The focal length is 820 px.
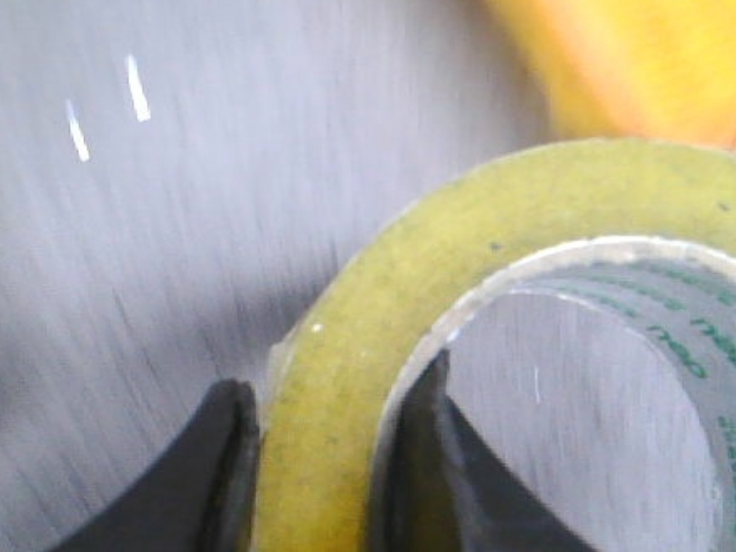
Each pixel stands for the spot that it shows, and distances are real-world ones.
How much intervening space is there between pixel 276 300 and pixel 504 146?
0.351 ft

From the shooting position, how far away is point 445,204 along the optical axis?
0.11 meters

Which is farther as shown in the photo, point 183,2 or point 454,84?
point 454,84

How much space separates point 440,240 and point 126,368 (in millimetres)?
157

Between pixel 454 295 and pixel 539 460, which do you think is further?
pixel 539 460

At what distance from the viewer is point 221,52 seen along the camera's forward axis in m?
0.28

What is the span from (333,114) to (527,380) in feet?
0.37

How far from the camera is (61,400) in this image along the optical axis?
22.9 centimetres

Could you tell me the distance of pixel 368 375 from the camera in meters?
0.10

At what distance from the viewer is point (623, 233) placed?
0.11 metres

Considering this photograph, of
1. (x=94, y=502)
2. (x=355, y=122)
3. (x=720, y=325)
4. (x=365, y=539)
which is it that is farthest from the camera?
(x=355, y=122)

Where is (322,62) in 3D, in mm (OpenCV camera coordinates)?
(-17, -77, 293)

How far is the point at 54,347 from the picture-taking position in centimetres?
23.3

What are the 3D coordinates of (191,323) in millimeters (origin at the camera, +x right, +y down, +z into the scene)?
(-54, 14, 248)

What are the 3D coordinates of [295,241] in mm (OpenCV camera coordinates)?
(-24, -11, 267)

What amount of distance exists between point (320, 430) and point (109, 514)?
0.101ft

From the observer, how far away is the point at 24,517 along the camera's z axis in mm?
217

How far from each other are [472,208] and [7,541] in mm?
170

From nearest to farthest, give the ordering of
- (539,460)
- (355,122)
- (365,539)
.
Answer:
(365,539), (539,460), (355,122)

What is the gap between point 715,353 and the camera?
0.14m

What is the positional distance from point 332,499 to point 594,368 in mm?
201

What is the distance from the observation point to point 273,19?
29.4 centimetres

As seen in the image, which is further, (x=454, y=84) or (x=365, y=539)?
(x=454, y=84)
